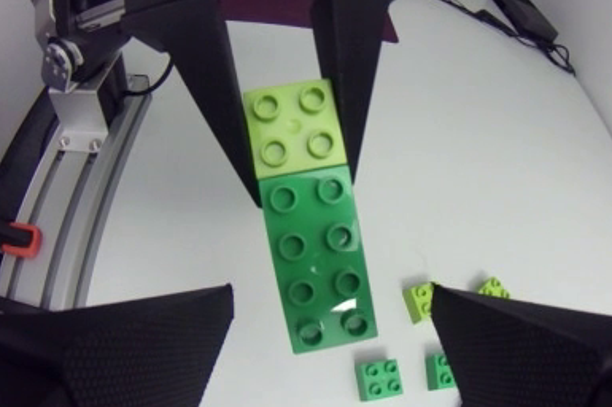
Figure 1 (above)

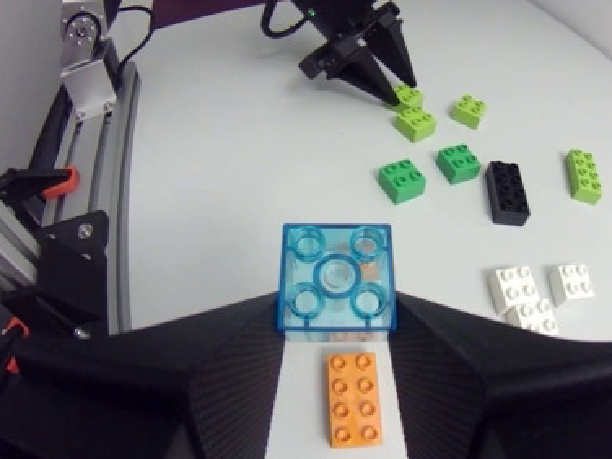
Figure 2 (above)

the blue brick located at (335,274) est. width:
3.3 centimetres
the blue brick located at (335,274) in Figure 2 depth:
10.6 centimetres
